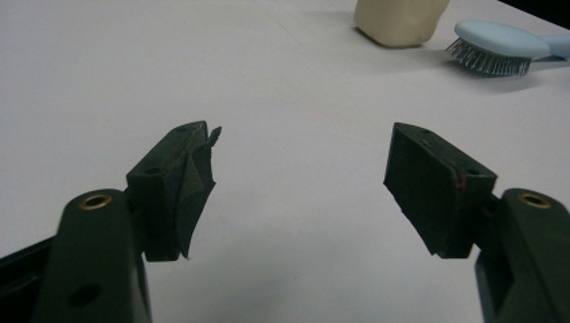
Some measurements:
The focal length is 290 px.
point [444, 73] depth from viewpoint	31.9cm
point [258, 299] depth from viewpoint	12.4cm
point [230, 277] depth from viewpoint	12.9cm
point [280, 139] depth from viewpoint	20.3cm
point [339, 73] depth from viewpoint	28.5cm
